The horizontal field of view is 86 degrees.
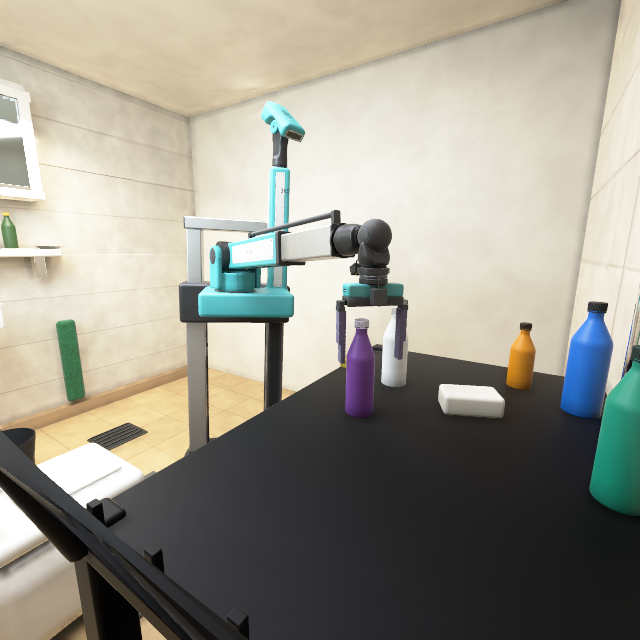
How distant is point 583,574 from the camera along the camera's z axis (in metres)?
0.397

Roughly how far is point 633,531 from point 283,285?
3.973 feet

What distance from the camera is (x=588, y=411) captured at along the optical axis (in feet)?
2.490

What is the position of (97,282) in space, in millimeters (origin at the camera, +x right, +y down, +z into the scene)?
(-1748, -295, 2675)

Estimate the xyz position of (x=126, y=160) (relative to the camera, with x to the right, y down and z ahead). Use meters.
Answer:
(-1.566, -1.291, 2.757)

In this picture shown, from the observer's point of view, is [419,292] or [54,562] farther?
[419,292]

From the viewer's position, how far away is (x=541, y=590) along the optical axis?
1.240 ft

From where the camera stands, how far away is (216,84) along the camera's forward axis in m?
2.545

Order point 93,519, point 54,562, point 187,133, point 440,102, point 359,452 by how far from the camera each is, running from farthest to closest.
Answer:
point 187,133, point 440,102, point 54,562, point 359,452, point 93,519

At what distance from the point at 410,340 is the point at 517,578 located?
6.731 ft

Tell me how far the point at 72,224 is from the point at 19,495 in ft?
8.985

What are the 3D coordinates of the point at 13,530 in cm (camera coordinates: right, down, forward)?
(-89.9, 61.7, 99.9)

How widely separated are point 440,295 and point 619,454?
5.999 ft

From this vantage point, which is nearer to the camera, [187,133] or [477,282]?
[477,282]

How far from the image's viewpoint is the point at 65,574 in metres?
1.063

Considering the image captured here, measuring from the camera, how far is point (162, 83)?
253.3 centimetres

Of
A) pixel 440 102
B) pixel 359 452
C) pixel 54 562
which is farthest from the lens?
pixel 440 102

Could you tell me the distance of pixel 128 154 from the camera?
2765mm

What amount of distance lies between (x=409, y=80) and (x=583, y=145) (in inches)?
41.78

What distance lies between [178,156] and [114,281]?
1.298 m

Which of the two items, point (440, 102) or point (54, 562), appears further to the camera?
point (440, 102)

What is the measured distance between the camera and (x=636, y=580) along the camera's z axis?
0.390 meters

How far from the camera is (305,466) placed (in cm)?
59.3
